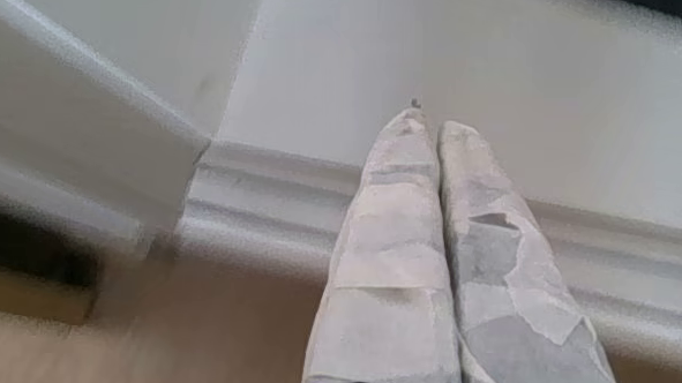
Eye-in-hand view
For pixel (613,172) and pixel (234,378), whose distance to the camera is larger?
Pixel (234,378).
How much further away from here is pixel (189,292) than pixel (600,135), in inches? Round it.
About 7 in.
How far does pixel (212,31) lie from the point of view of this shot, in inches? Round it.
About 28 in.
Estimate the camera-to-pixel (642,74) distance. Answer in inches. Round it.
About 26 in.
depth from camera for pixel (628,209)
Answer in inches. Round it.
About 25 in.
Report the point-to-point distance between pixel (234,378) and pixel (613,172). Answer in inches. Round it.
About 18 in.
